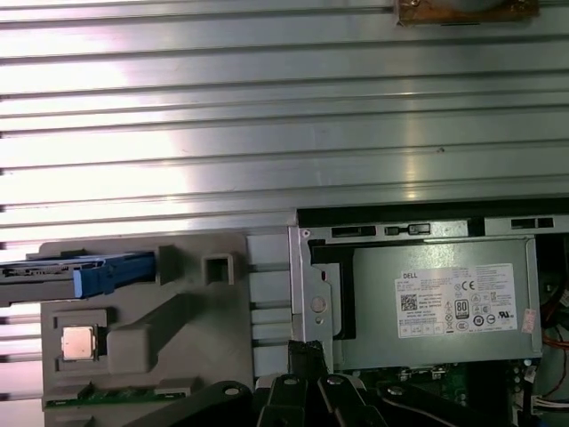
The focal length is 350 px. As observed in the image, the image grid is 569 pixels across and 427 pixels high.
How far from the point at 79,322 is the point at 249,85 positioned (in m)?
0.304

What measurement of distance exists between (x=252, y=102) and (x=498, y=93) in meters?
0.274

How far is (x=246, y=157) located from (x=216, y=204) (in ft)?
0.195

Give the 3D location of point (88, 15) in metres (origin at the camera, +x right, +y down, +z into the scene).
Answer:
(-0.214, -0.221, 0.380)

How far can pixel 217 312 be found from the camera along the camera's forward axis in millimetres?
369

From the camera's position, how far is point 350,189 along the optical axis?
1.252 feet

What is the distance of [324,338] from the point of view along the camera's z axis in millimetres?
204

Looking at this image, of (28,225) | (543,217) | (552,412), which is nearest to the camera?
(543,217)

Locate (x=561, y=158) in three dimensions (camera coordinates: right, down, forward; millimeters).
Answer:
(309, -65, 388)

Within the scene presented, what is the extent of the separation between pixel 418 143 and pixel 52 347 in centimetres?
44.4

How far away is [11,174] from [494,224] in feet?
1.499

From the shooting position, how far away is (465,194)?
1.262ft

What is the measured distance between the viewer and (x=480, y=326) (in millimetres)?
221

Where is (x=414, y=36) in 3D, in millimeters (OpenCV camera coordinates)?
(145, -202, 388)

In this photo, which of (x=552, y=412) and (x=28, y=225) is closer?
(x=552, y=412)

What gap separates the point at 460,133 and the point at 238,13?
10.94 inches

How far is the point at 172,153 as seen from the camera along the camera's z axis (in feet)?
1.242

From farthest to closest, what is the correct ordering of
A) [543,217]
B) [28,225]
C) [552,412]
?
[28,225] > [552,412] > [543,217]

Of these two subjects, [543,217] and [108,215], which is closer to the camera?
[543,217]

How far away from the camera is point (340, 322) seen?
0.207 meters

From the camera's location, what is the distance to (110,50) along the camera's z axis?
1.246ft

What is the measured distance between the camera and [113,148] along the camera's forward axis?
37.8 cm
